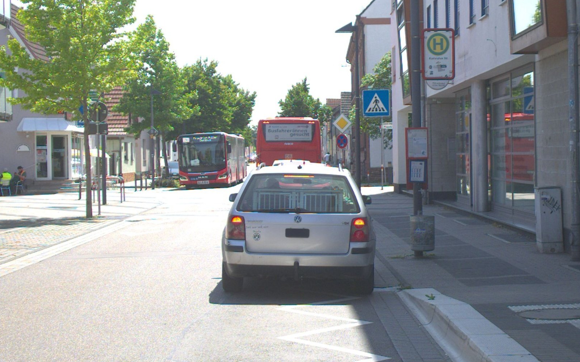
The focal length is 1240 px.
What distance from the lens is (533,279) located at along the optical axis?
1504 cm

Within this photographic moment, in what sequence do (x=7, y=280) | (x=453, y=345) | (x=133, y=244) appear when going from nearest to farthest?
(x=453, y=345)
(x=7, y=280)
(x=133, y=244)

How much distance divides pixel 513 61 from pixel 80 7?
14.8 metres

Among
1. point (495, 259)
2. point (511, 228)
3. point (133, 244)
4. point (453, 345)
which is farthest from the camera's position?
point (511, 228)

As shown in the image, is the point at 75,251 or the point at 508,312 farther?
the point at 75,251

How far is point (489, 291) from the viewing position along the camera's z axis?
13634 millimetres

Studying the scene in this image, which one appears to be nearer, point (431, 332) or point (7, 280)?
point (431, 332)

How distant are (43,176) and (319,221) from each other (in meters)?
46.5

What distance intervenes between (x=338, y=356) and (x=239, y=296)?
4.39 metres

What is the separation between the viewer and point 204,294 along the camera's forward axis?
1372cm

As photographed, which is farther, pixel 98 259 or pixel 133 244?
pixel 133 244

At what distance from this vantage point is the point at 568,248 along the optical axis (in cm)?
1844

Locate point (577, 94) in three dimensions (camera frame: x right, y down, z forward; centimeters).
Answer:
(422, -126, 1816)

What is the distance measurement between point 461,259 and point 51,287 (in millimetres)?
6230

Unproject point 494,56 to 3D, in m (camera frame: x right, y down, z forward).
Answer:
(4.30, -2.62, 26.07)

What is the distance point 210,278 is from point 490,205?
14.0 m

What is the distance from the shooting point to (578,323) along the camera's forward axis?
32.8 feet

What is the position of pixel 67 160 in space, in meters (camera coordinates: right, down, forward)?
(-10.70, -0.95, 59.80)

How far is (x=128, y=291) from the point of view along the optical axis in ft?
46.3

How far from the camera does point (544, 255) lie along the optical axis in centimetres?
1802

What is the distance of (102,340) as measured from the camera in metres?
10.3

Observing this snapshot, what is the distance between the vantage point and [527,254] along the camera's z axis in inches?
712

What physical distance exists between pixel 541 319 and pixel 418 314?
2131mm
